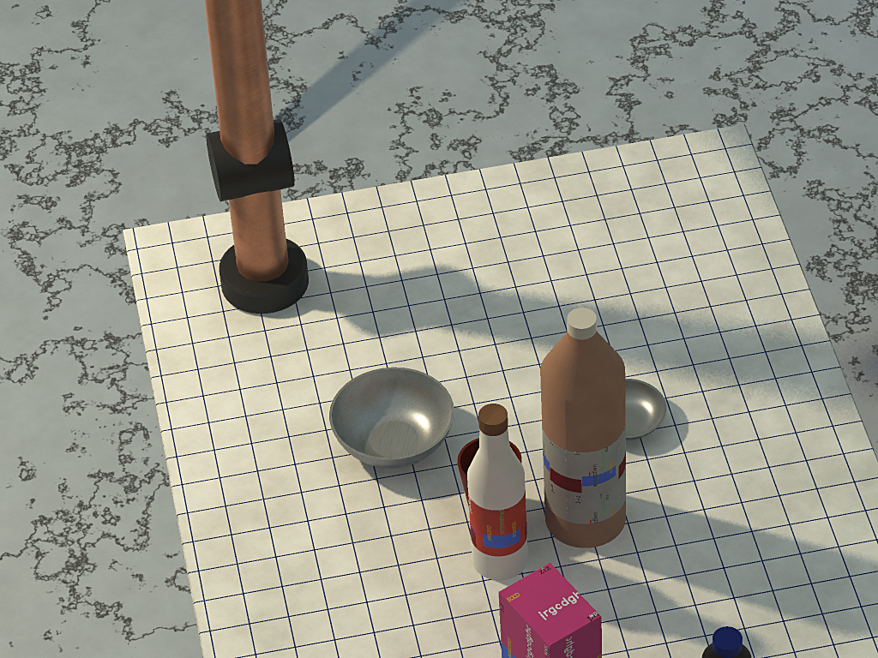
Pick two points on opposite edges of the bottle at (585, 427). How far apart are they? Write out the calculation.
True size ≈ 8.7 cm
Endpoints: (542, 428), (625, 427)
Size in the image = √((625 − 542)² + (428 − 427)²) = 83 px
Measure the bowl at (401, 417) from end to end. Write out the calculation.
True size ≈ 13.7 cm
Endpoints: (329, 417), (453, 417)
Size in the image = 453 − 329 = 124 px
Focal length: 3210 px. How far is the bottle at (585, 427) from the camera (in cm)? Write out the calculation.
Depth = focal length × true size ÷ size in the image = 3210 × 8.7 ÷ 83 = 336.5 cm
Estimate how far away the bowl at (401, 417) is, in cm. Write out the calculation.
Depth = focal length × true size ÷ size in the image = 3210 × 13.7 ÷ 124 = 354.7 cm
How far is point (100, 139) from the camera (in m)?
5.26
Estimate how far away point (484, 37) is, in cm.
538.9
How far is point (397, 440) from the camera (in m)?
3.57
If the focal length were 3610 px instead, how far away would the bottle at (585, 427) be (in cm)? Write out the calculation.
Depth = focal length × true size ÷ size in the image = 3610 × 8.7 ÷ 83 = 378.4 cm
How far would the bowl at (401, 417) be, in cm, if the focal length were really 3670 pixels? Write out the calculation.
Depth = focal length × true size ÷ size in the image = 3670 × 13.7 ÷ 124 = 405.5 cm
